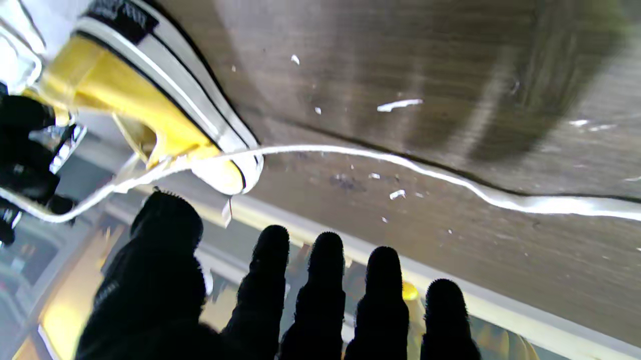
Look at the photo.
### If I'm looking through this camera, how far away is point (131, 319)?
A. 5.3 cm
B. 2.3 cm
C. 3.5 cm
A

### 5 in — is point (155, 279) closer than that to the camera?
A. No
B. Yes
B

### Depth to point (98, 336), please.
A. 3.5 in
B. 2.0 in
B

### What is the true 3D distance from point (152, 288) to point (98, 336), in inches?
0.5 in

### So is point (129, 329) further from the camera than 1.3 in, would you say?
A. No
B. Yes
B

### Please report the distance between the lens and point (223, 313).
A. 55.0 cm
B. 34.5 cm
A

